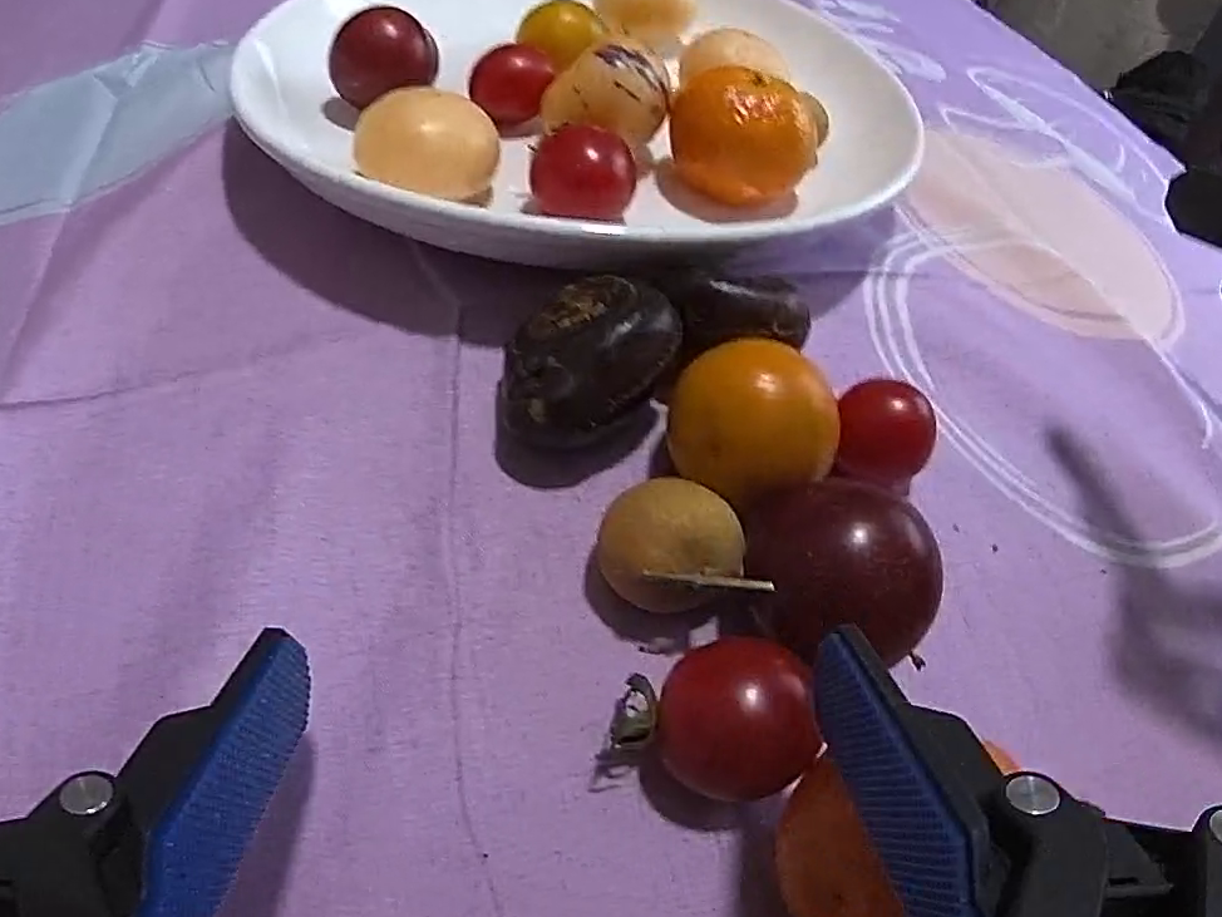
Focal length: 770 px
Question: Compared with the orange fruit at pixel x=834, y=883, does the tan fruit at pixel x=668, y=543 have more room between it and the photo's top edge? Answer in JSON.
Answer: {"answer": "no"}

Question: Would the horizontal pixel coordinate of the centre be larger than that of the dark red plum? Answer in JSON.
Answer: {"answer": "no"}

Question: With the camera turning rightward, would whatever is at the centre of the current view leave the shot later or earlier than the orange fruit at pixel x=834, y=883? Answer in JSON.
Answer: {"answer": "earlier"}

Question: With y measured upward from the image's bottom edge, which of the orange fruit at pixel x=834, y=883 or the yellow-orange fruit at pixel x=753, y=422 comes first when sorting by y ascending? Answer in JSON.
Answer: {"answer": "the orange fruit"}

